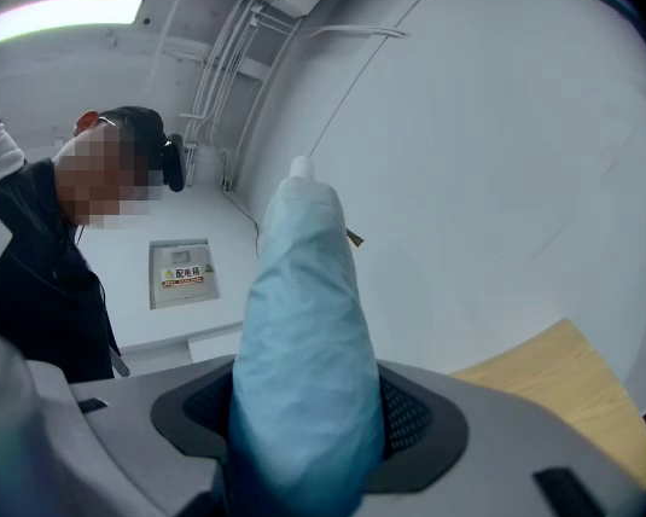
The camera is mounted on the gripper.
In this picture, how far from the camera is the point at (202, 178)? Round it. approx. 159 cm
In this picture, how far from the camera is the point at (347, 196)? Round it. approx. 92 cm
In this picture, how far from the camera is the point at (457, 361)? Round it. approx. 57 cm
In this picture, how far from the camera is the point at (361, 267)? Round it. approx. 89 cm
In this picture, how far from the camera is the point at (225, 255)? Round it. approx. 131 cm
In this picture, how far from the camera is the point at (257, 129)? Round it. approx. 146 cm
